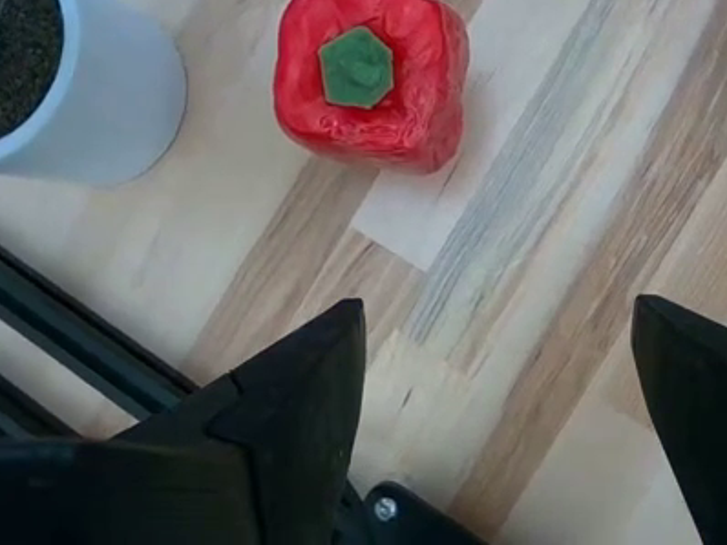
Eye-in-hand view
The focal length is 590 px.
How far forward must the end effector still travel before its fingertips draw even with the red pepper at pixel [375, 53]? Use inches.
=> 4.5 in
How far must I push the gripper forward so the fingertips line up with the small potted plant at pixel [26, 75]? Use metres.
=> 0.139 m
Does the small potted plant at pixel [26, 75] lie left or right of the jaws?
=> left
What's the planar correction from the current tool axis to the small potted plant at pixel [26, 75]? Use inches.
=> 6.9 in left, then 1.2 in up
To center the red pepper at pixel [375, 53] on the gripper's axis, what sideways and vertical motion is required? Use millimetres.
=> 34 mm left, then 40 mm up
